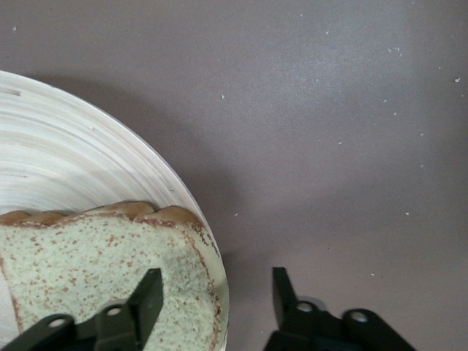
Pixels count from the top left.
### Coming at the bread at (74, 263) from the side opposite the gripper: is that from the right or left in the image?
left

### In photo terms, if a rope tied to the plate at (70, 159) is pulled rightwards, does the plate at (70, 159) move toward the centre or away from the centre?
toward the centre

